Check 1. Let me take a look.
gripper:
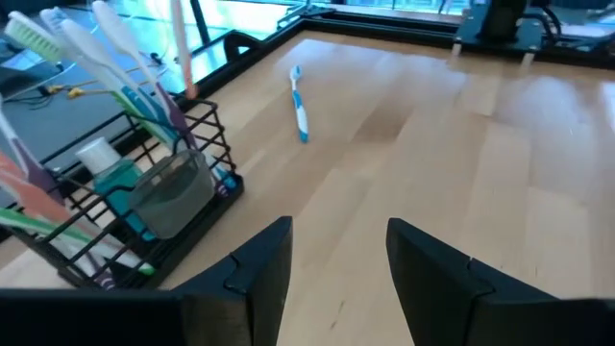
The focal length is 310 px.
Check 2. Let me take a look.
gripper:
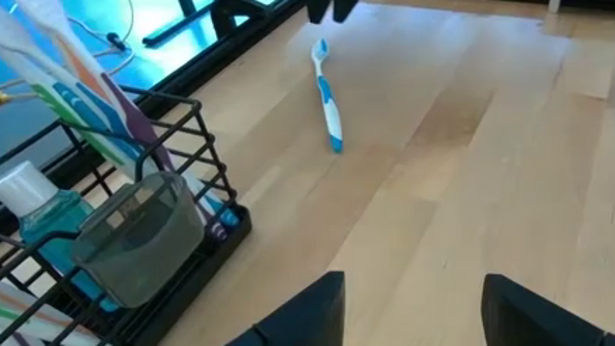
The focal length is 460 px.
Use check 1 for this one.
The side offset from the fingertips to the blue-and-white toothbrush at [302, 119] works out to 2 centimeters to the left.
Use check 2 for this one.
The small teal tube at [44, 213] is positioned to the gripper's left.
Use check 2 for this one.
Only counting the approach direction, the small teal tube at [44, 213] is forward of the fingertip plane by 12 centimeters.
